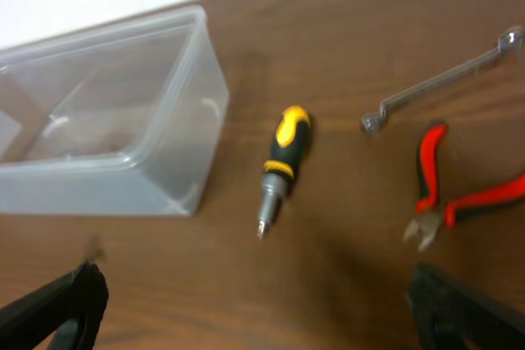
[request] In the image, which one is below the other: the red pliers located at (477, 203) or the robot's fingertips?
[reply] In the image, the robot's fingertips are below the red pliers located at (477, 203).
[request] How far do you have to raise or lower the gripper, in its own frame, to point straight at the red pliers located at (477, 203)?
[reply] The gripper's vertical error to the red pliers located at (477, 203), expressed in its own frame, is 3.3 cm down.
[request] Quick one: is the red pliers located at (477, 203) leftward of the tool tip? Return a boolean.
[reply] false
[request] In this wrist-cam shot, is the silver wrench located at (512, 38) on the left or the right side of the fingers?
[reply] The lateral correction needed for the silver wrench located at (512, 38) is to the right.
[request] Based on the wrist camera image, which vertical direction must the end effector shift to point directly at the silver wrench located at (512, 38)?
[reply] For pointing at the silver wrench located at (512, 38), the required shift in the wrist image is up.
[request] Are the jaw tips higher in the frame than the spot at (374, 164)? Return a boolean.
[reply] False.
